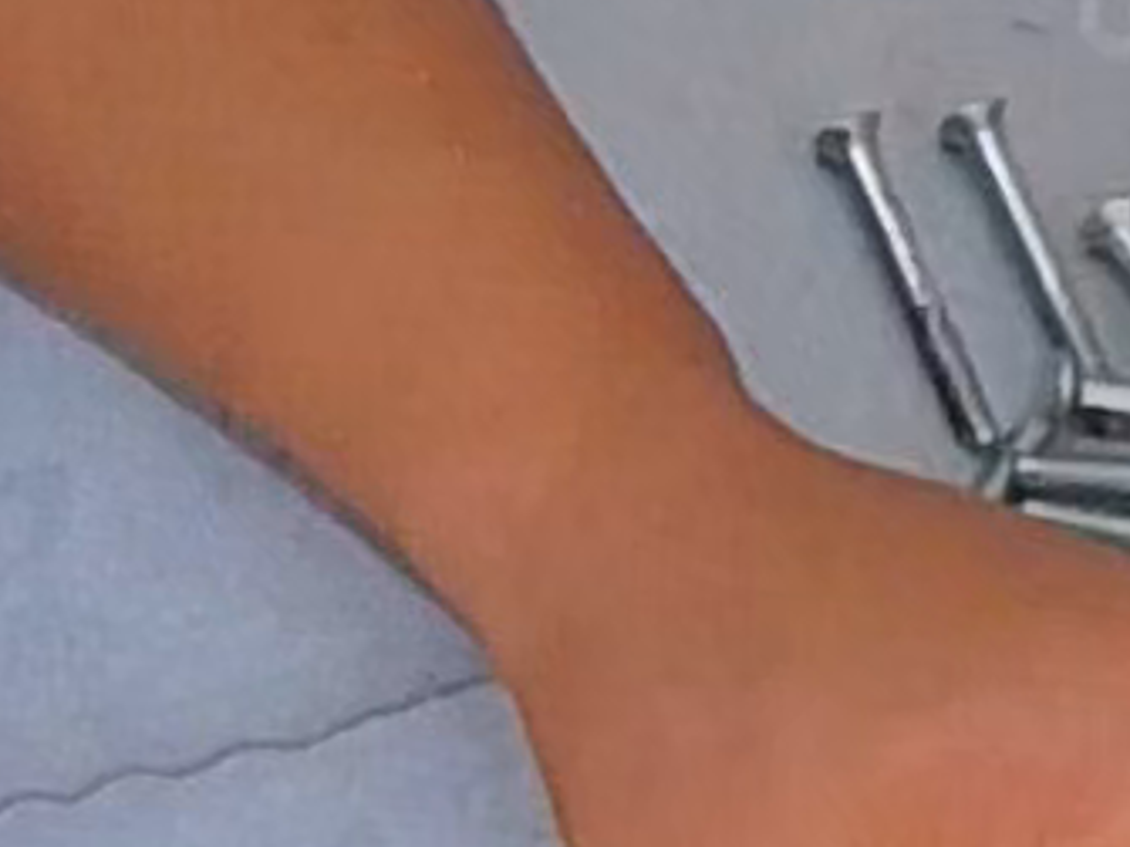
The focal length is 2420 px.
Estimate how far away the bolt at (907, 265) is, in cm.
37.8
